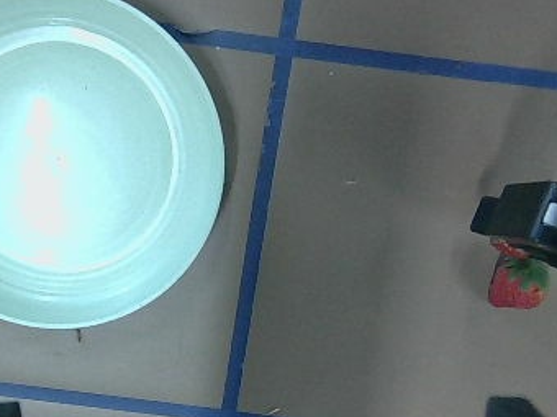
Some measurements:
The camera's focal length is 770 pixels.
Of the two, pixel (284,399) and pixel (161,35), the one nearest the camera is pixel (161,35).
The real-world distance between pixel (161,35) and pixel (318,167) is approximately 4.8 inches.
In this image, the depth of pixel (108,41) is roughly 16.7 inches.
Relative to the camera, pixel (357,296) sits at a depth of 18.9 inches.
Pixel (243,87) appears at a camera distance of 17.5 inches.
